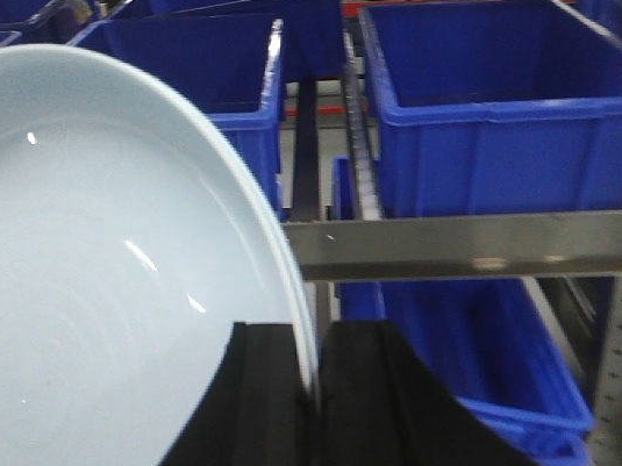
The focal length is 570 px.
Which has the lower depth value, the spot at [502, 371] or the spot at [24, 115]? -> the spot at [24, 115]
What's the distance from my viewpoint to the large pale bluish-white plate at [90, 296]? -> roughly 0.160 m
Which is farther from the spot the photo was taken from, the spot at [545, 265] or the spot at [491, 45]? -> the spot at [491, 45]
